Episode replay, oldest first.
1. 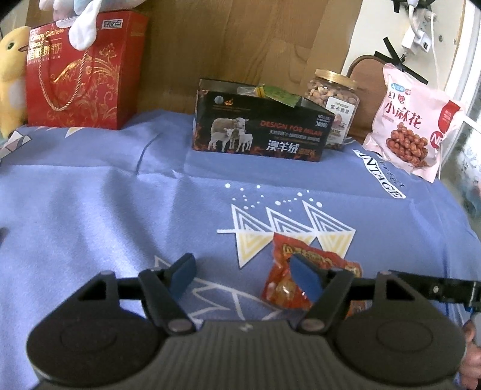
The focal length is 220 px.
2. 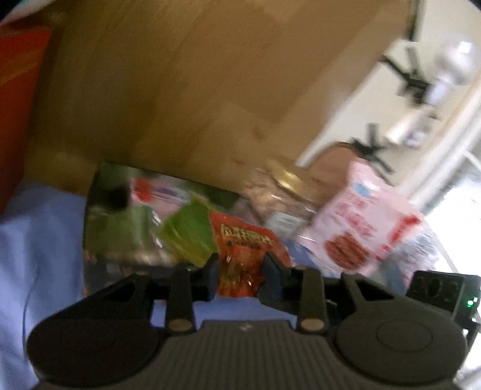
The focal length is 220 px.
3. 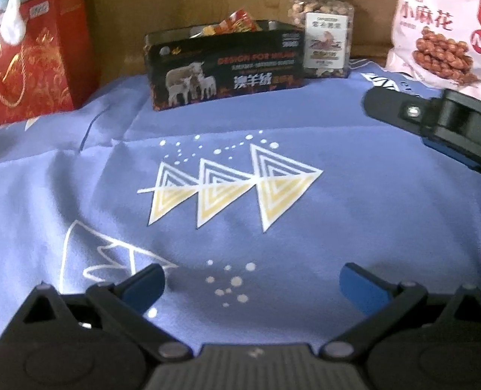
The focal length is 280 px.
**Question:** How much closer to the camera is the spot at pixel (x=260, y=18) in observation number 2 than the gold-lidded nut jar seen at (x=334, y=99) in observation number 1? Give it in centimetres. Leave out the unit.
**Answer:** 16.4

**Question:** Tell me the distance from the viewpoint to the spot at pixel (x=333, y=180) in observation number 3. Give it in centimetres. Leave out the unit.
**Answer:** 21.4

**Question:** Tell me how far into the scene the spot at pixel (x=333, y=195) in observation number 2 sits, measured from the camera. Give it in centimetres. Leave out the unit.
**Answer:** 44.7

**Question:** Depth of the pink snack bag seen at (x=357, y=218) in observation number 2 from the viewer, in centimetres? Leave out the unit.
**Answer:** 41.0

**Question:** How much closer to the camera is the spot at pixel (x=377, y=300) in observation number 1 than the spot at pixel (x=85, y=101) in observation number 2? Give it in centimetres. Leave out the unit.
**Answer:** 13.6

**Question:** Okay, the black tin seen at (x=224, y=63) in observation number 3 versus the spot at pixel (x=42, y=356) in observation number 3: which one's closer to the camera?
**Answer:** spot at pixel (x=42, y=356) in observation number 3

